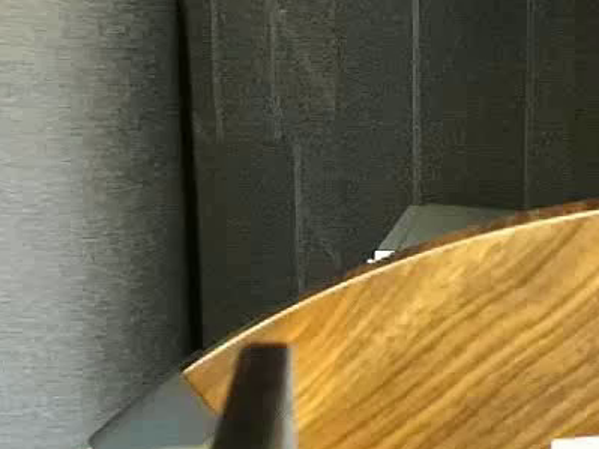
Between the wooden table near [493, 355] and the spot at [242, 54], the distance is 4ft.
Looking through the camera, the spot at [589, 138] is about 5ft away.
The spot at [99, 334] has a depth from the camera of 4ft.
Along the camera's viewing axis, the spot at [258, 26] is 5ft out.
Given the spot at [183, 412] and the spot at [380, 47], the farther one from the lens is the spot at [380, 47].
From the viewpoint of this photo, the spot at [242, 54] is 5ft away.
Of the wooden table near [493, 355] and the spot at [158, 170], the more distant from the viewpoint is the spot at [158, 170].
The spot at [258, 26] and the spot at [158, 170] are 1ft apart.
